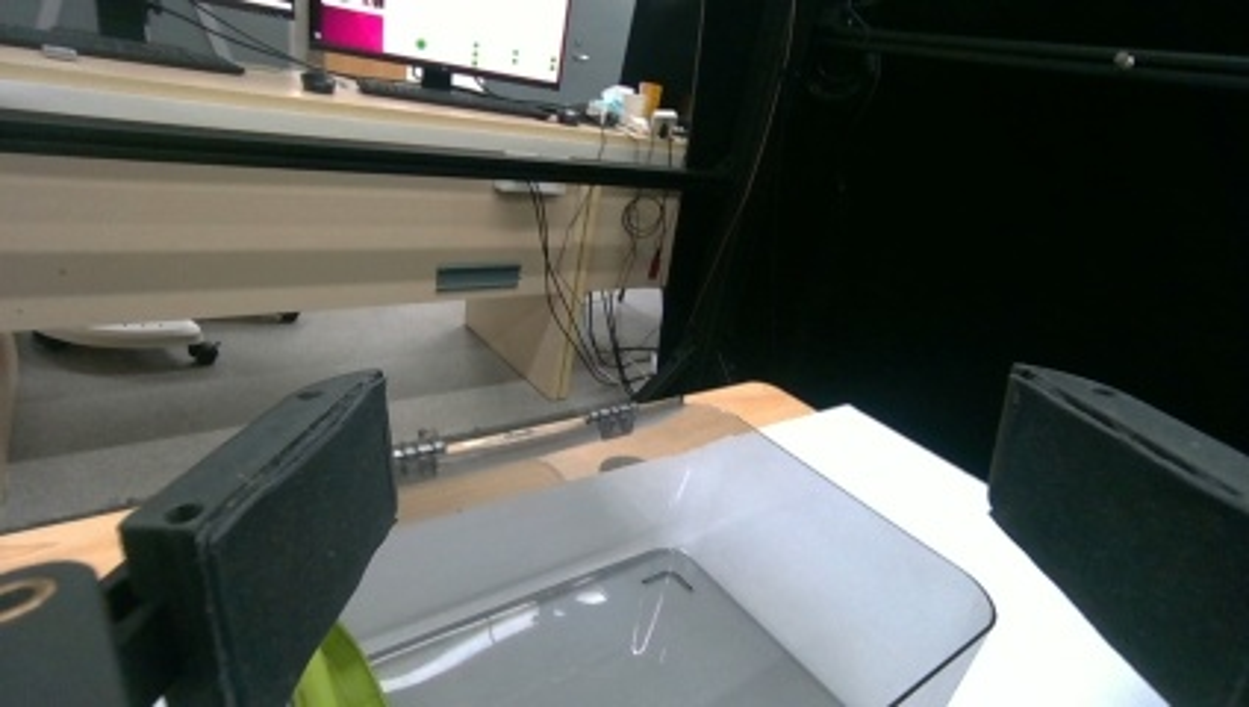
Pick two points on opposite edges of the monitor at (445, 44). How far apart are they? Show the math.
Physical span ≈ 60.7 cm
Edges: (310, 44), (564, 44)
Span in the image = 564 - 310 = 254 px
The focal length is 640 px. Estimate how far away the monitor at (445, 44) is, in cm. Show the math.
Depth = focal length · physical span / span in the image = 640 · 60.7 / 254 = 152.9 cm
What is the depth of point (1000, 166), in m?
1.169
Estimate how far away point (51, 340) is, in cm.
164.0
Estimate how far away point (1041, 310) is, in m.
1.146
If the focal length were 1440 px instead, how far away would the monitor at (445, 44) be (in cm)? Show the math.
Depth = focal length · physical span / span in the image = 1440 · 60.7 / 254 = 344.1 cm
